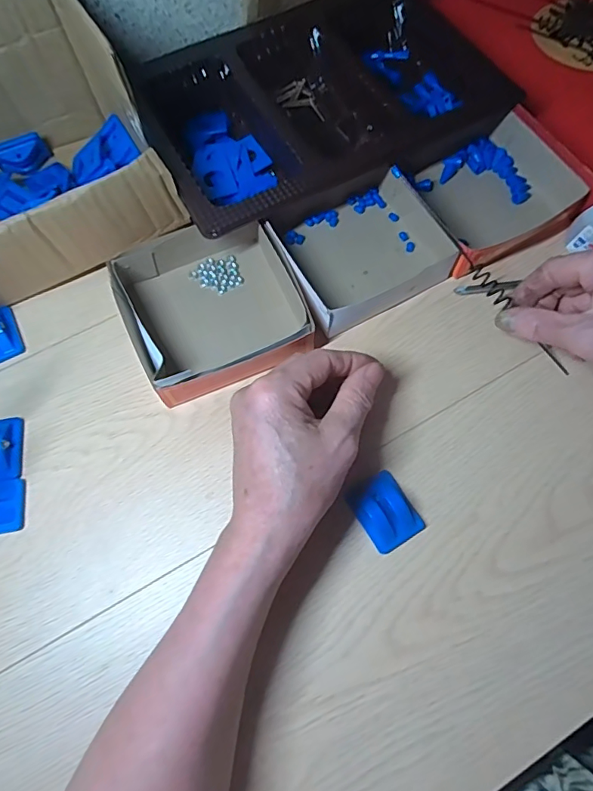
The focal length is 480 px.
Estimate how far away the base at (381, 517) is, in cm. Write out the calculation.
Edges: (364, 481), (405, 542)
True size ≈ 4.8 cm
Size in the image = sqrt((405 - 364)^2 + (542 - 481)^2) = 73 px
Depth = focal length * true size / size in the image = 480 * 4.8 / 73 = 31.6 cm
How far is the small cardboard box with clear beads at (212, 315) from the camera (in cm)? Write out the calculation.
Edges: (129, 337), (292, 272)
True size ≈ 13.1 cm
Size in the image = sqrt((292 - 129)^2 + (337 - 272)^2) = 175 px
Depth = focal length * true size / size in the image = 480 * 13.1 / 175 = 35.9 cm
